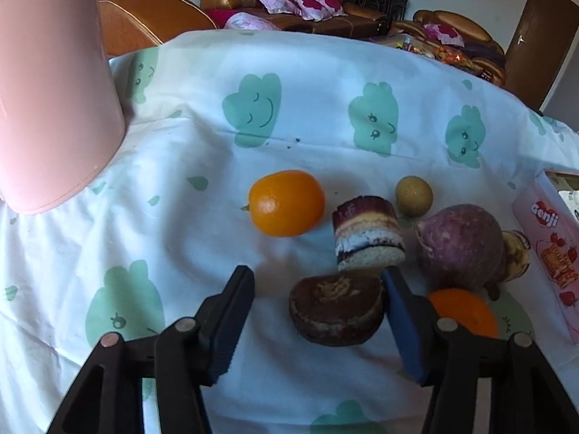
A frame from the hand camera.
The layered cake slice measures 3 centimeters across.
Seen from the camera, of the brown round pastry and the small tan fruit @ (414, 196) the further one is the small tan fruit.
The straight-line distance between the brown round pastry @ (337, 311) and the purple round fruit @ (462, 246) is 6 centimeters.
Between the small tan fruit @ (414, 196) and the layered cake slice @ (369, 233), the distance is 6 centimeters.
